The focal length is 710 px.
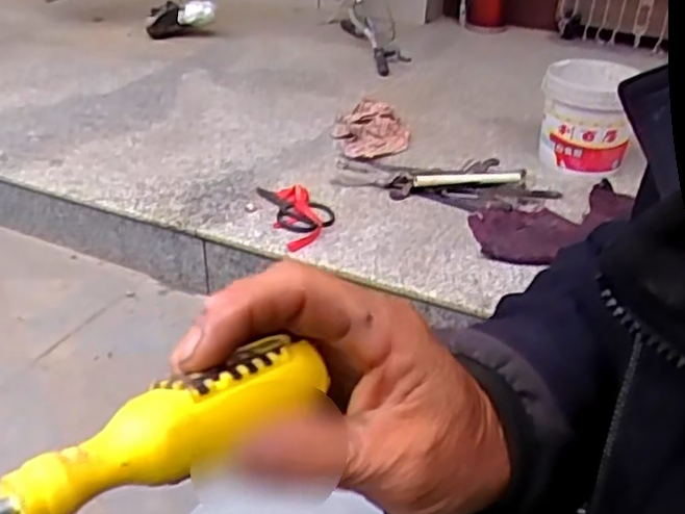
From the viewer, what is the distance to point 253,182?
137.1cm

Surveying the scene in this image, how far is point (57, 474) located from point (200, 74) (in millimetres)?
1790

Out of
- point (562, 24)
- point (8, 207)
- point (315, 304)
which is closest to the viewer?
point (315, 304)

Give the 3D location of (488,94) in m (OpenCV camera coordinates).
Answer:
(0.342, -0.380, 1.655)

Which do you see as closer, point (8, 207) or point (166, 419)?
point (166, 419)

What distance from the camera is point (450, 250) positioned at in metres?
1.163

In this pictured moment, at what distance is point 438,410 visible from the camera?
0.234m

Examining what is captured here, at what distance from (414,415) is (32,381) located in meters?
1.038

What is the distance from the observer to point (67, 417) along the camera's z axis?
108.7 centimetres

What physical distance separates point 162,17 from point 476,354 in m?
1.941

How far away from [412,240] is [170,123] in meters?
0.705

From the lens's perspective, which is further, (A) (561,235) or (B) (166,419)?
(A) (561,235)

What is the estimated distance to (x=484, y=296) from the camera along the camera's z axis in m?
1.065

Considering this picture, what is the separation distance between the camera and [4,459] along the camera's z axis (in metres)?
1.001

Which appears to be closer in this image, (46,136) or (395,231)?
(395,231)

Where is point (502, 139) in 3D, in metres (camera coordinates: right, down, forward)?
(0.332, -0.243, 1.471)

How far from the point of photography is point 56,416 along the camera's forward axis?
1.083 metres

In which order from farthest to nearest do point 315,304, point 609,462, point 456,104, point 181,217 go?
1. point 456,104
2. point 181,217
3. point 609,462
4. point 315,304

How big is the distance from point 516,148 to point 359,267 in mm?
488

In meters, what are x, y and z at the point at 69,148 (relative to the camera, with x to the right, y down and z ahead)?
(-0.580, -0.231, 1.504)

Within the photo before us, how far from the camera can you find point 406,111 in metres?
1.580

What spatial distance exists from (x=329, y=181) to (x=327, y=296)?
1.157 m

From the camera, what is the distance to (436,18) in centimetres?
212.4
